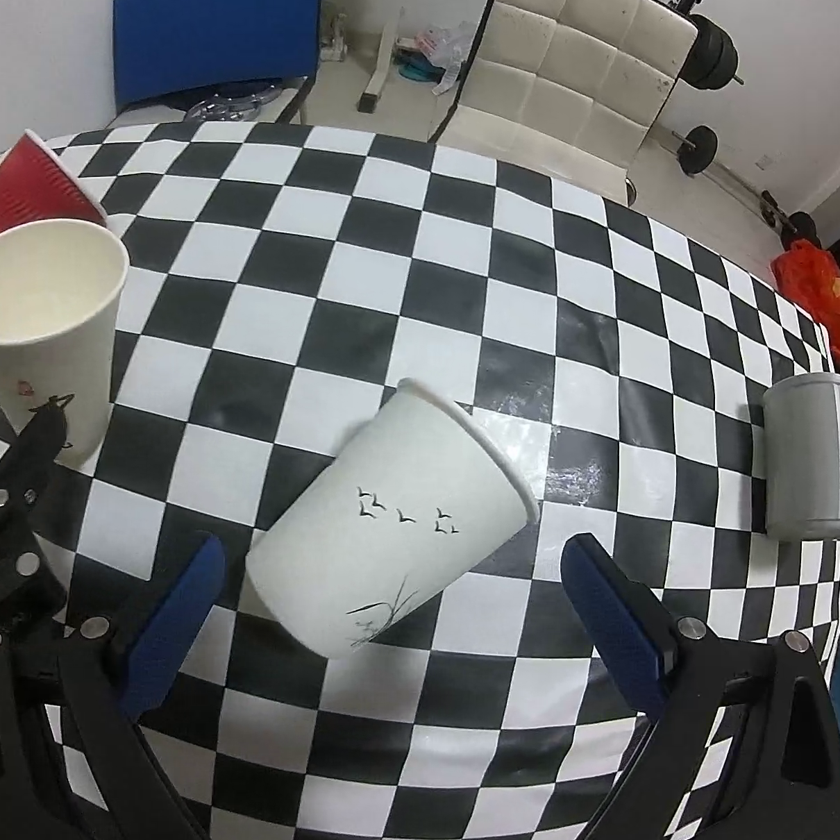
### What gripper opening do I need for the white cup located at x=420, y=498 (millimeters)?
56

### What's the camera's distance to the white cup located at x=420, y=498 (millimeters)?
126

